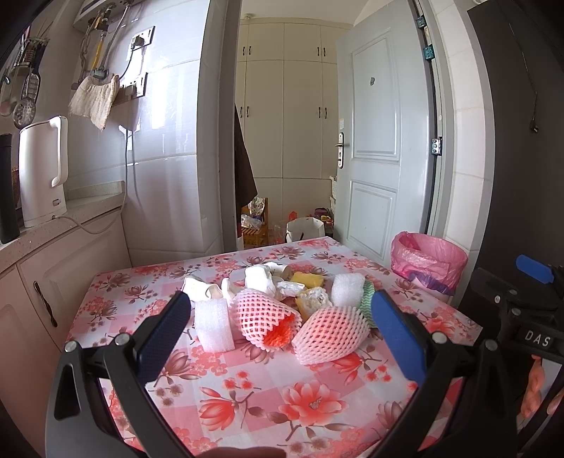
Query: Hey, which is nearer the camera, the floral tablecloth @ <247, 388> or point <437, 241>?
Result: floral tablecloth @ <247, 388>
Query: What distance is point <284, 246> from the camera at (metres)? Digits only.
Result: 0.711
Query: From this vantage point, how far off is point <203, 108> (metres)? Digits only.
Result: 0.548
Query: Point <272, 124> closer than point <411, 123>? Write 1 for yes and 0 for no.
Result: 0
